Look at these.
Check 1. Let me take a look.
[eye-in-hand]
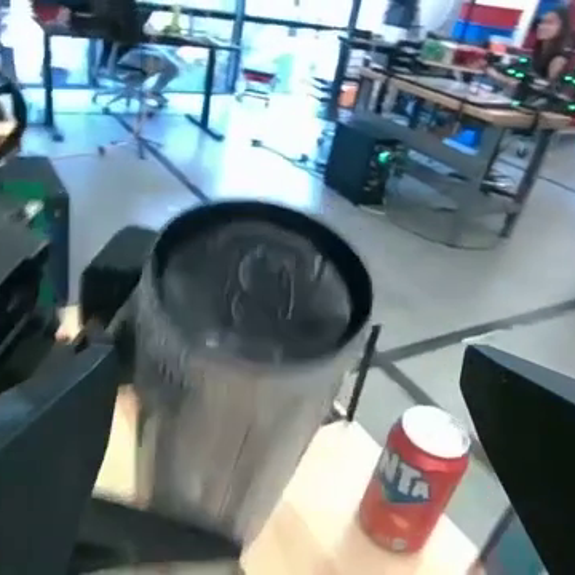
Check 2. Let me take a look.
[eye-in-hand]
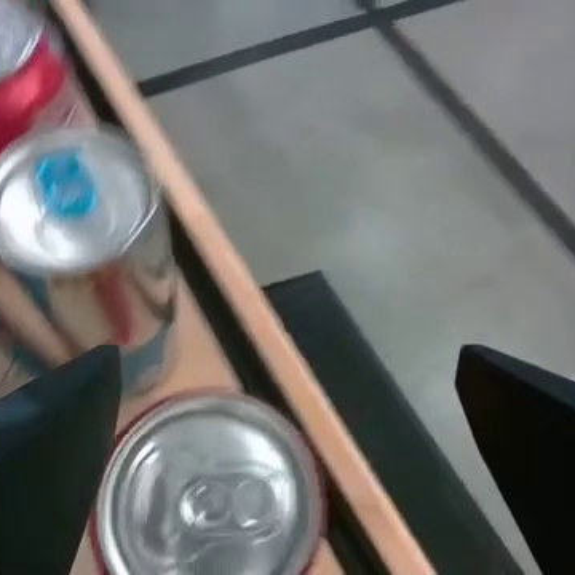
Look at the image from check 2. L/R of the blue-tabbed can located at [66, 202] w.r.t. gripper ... Left
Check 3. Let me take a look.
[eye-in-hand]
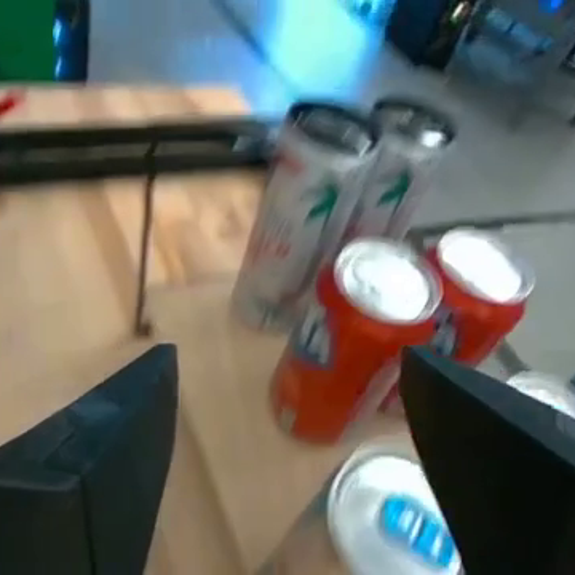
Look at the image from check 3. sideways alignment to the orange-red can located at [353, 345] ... Right by 3.7 cm
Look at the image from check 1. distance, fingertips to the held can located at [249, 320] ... 2.3 cm
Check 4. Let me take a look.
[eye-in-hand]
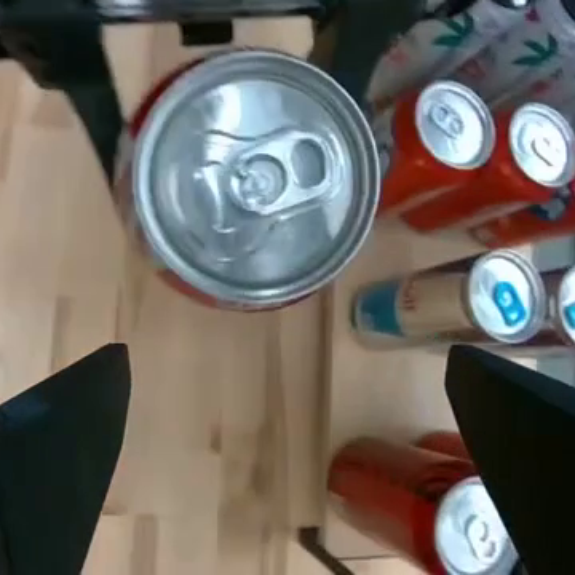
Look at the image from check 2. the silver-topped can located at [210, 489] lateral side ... Left
